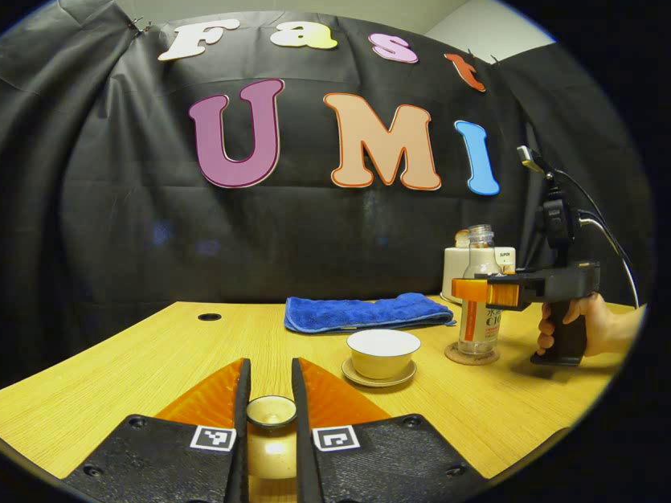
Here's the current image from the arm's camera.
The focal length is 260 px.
> What is the direct line distance between the white teacup at 383,351 and the round coaster at 467,359 (m)?
0.152 m.
> Of the two, the wooden table at 120,381 and the round coaster at 467,359, which one is farther back?
The round coaster.
> So how far away from us is the surface at 141,71 in this picture (m)?
0.453 m.
> Depth to the white teacup at 383,351, please. (Unit: m)
0.268 m.
> What is the true 3D distance from the surface at 244,353 to the folded blue towel at 365,311 (m)?
0.237 m.
> Calculate the distance from the surface at 190,238 to the wooden table at 120,381. (Unit: m)
0.479 m.
> Find the distance between the folded blue towel at 365,311 and the camera. (Unit: m)
0.476 m.
